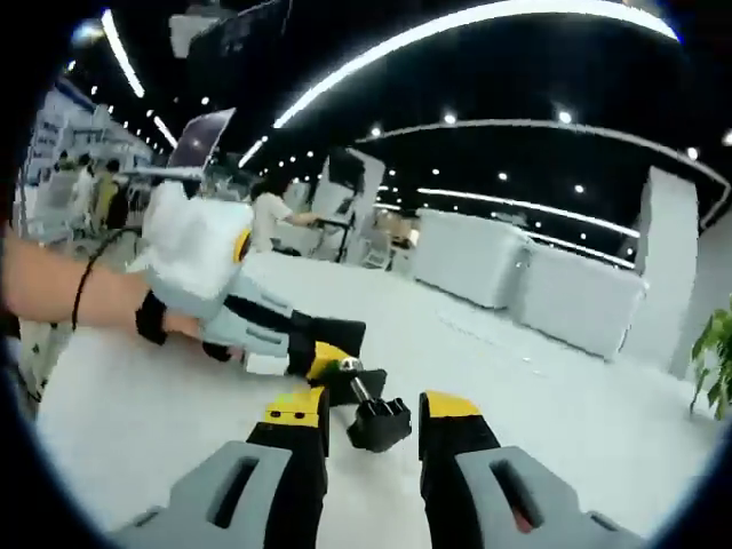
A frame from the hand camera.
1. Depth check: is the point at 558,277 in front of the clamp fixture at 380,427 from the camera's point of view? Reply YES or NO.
NO
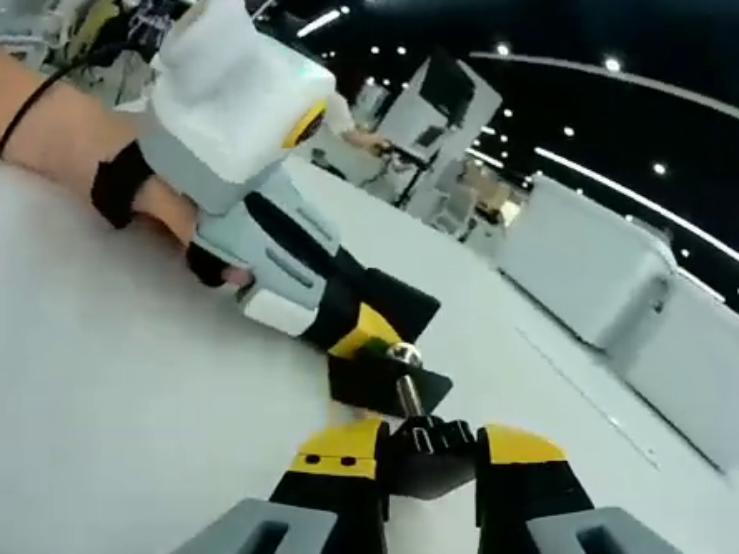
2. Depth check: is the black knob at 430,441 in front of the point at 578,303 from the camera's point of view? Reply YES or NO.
YES
